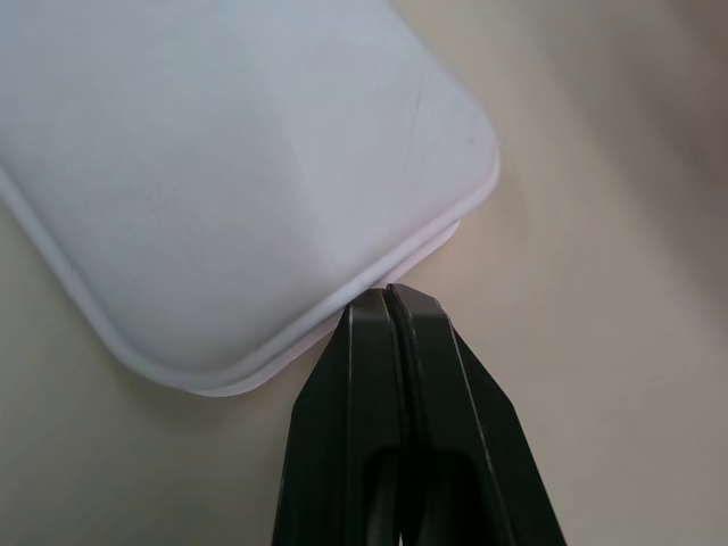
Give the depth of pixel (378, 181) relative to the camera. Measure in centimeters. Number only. 9.2
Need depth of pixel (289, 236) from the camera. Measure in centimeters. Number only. 8.5
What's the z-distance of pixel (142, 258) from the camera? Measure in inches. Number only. 3.2
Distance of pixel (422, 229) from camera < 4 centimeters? No.
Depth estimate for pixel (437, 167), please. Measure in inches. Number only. 3.8
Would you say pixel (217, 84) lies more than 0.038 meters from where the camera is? Yes.
